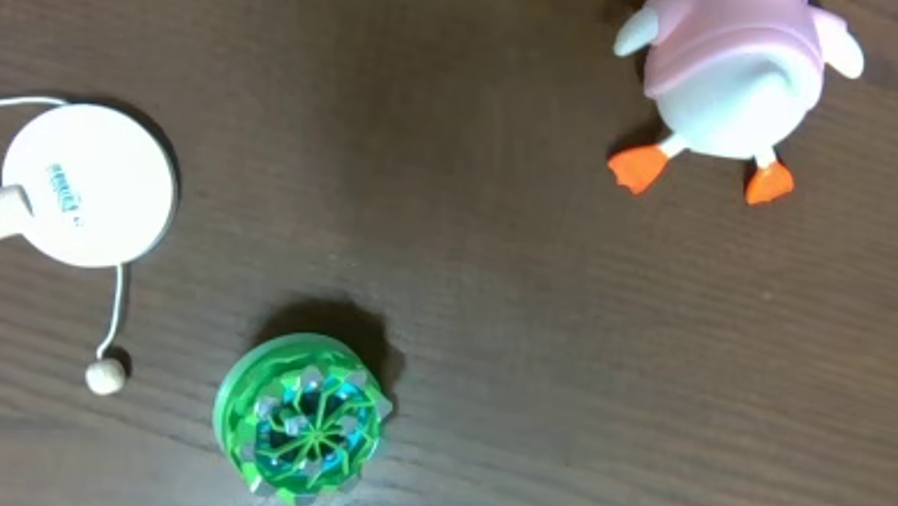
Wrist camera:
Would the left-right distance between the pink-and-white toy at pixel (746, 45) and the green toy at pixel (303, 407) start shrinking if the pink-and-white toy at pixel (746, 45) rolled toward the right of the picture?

No.

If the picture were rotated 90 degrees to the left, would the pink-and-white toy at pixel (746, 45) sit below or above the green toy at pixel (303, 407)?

Above.

